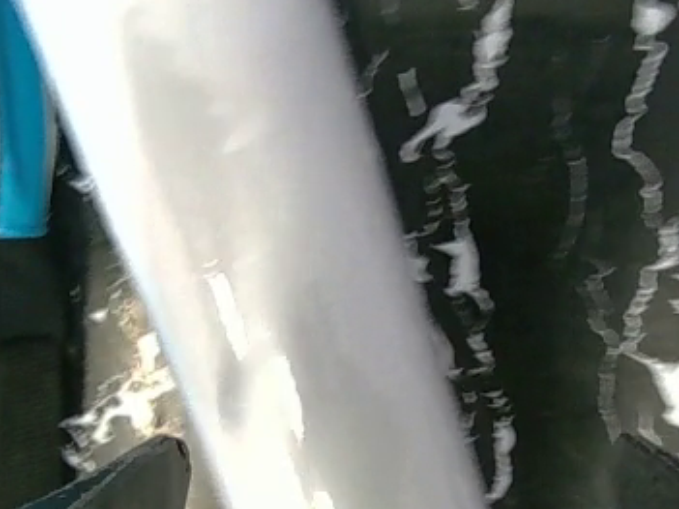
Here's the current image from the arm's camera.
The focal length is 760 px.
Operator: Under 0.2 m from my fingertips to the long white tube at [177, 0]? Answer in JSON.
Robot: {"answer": true}
